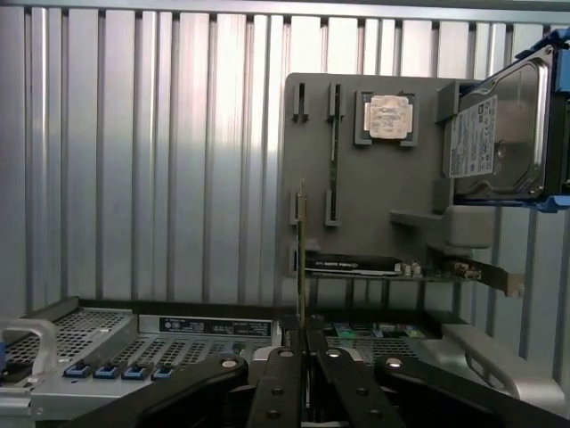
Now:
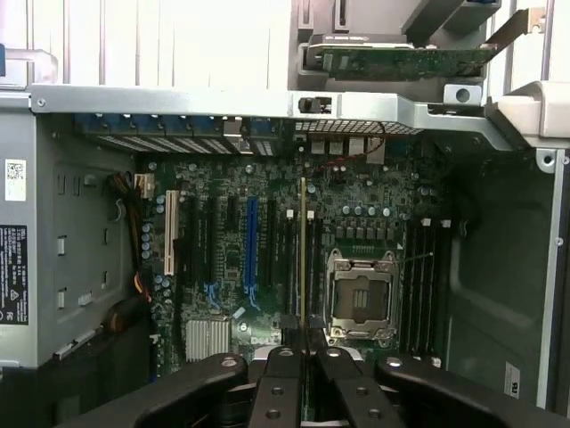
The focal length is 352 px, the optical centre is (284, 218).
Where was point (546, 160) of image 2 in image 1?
out of view
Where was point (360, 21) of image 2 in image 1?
[351, 206]
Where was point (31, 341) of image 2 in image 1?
out of view
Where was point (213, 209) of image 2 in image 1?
hidden
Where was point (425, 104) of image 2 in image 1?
hidden
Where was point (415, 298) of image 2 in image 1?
out of view
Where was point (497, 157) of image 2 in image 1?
hidden
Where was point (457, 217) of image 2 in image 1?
hidden
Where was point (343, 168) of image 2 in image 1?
hidden
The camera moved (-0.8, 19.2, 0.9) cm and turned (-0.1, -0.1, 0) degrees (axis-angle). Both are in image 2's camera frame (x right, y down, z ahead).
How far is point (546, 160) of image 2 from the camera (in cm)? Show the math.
Match in image 1: out of view, so can't triangulate
Depth by eye: about 21.5 cm
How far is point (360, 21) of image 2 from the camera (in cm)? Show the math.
Match in image 1: (351, 206)
Lens distortion: small
Without the rotation = (351, 206) rotated by (0.1, 0.1, 0) degrees = (352, 205)
Disparity in y = 205 - 21 = 184 px
Pixels from centre = 205 - 218 = -13 px
Depth = (focal length * move down - pixels from centre * move ahead) / disparity = (352 * 19.2 - (-13) * 0.9) / 184 = (6758.4 - (-11.7)) / 184 = 6770.1 / 184 = 36.8 cm
